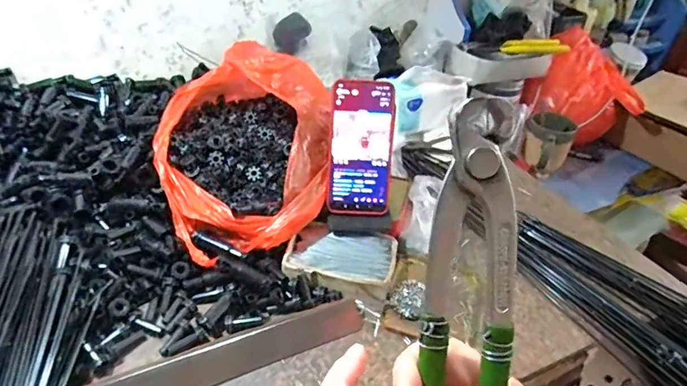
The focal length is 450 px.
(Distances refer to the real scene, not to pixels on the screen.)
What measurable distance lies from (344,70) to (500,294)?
0.669 metres

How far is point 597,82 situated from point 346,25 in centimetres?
51.0

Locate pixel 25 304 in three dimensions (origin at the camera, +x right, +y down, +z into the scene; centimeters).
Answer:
(-30.8, 10.8, 43.5)

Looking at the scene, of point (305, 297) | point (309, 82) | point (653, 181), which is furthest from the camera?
point (653, 181)

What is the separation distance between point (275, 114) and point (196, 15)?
26.5 centimetres

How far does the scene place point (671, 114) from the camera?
1.044 meters

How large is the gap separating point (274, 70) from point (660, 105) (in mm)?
945

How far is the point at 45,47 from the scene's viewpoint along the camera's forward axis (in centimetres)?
68.8

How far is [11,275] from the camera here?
453 millimetres

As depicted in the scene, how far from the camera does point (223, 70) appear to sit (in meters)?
0.604

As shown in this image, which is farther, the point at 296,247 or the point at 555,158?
the point at 555,158

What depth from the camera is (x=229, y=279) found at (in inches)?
20.15

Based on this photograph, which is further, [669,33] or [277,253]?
[669,33]

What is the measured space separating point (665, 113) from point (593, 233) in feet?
2.063

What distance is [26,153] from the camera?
62.9 centimetres

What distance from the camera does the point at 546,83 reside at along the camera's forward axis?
89.3 centimetres

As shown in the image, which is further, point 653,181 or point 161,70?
point 653,181

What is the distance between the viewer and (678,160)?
92.5cm

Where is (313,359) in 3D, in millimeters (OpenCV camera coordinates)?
(-31, 172, 464)

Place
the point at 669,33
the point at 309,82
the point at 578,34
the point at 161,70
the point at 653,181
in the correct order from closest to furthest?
the point at 309,82 < the point at 161,70 < the point at 578,34 < the point at 653,181 < the point at 669,33

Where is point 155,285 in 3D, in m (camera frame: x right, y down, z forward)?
(-0.209, 0.103, 0.500)

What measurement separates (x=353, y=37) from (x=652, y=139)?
66.3 cm

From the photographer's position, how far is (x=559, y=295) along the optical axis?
0.559 meters
